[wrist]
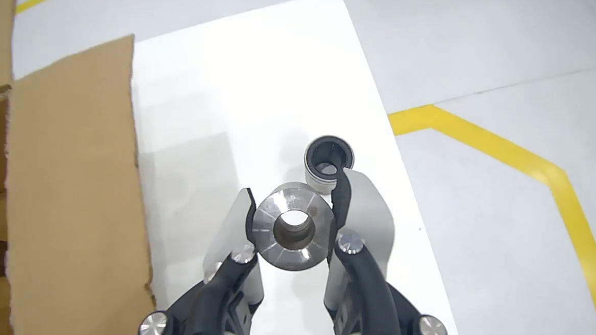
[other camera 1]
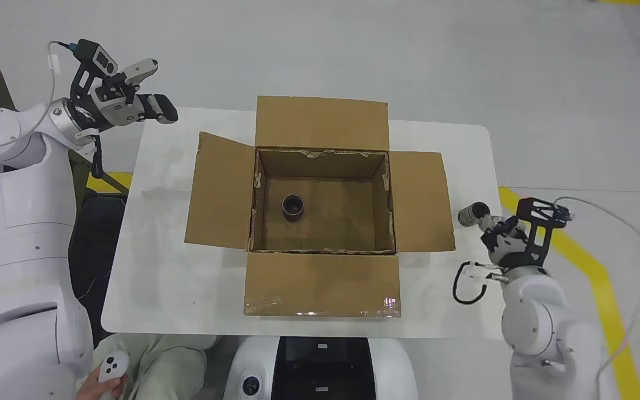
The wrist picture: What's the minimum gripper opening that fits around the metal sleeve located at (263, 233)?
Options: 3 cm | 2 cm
3 cm
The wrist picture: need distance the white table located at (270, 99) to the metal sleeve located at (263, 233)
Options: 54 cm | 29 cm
29 cm
